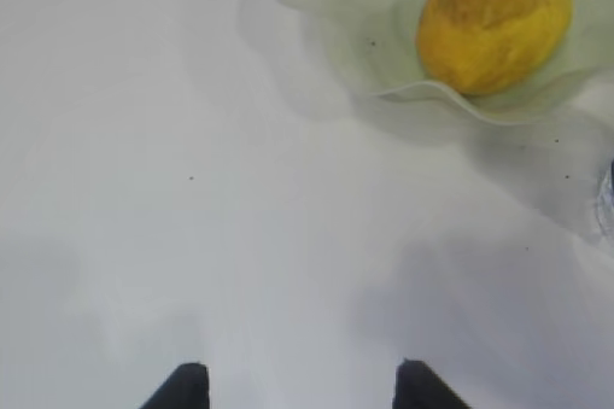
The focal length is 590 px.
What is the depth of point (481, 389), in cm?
26.8
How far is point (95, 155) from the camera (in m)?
0.35
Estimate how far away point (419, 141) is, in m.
0.32
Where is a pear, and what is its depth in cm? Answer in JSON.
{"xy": [493, 28], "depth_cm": 27.5}
